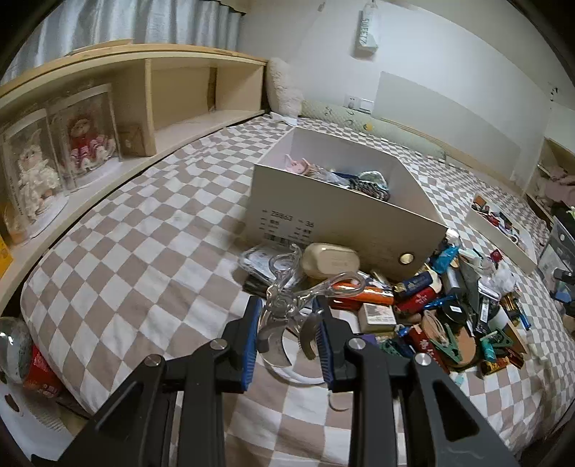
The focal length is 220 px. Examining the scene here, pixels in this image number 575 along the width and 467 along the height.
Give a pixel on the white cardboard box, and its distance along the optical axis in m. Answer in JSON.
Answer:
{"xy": [323, 219], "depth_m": 0.263}

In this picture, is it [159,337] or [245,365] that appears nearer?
[245,365]

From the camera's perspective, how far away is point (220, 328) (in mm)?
202

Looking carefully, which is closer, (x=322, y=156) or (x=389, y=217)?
(x=389, y=217)

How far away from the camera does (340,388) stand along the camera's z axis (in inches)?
2.57

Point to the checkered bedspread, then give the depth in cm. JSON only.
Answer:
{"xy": [144, 230], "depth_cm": 28.0}

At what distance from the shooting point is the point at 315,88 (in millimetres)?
1056

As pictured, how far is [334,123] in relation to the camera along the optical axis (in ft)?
3.405

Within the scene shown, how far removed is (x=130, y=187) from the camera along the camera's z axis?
0.357 metres

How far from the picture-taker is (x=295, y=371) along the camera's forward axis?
181mm

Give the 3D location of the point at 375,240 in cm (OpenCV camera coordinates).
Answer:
(11.4, -0.8, 26.5)

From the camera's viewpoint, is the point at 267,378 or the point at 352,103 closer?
the point at 267,378

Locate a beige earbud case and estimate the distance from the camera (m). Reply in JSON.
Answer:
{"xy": [331, 260], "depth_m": 0.245}

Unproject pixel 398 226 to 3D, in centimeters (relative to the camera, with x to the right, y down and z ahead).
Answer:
(13.9, -2.5, 24.5)

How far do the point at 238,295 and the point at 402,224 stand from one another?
21.1cm

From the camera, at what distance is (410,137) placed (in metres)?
0.988

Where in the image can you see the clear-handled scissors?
[288,305]

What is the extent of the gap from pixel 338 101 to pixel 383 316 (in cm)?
127.6

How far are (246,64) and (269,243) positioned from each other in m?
0.931

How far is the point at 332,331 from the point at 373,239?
20.5cm

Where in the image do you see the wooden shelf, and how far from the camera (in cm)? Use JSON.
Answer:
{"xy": [173, 108], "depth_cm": 67.8}

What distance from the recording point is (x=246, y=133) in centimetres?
69.5
